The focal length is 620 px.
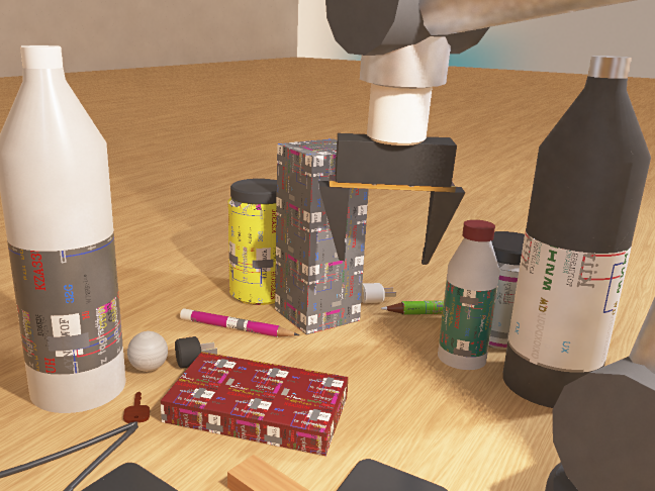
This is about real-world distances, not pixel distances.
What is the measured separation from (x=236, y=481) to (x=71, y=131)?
0.297 metres

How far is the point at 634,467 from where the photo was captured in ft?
1.216

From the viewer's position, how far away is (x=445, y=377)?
63.3cm

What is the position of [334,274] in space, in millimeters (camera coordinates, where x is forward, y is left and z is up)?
(696, -7, -32)

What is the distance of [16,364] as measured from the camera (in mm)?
613

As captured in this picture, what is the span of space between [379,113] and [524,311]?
0.227 metres

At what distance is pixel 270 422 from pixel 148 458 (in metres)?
0.102

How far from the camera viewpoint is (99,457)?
0.484 metres

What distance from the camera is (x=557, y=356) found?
1.887ft

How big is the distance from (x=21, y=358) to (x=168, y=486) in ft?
0.880

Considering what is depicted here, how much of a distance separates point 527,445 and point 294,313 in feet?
0.941

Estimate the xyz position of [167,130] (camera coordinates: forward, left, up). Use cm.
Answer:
(189.2, 49.5, 35.4)

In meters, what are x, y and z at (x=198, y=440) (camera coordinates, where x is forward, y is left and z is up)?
(0.518, 0.109, -0.165)

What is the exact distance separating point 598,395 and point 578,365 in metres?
0.205

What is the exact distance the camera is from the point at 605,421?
381 millimetres

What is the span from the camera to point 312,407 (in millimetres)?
531

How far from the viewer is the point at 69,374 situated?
20.86 inches

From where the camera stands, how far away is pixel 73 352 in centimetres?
52.4
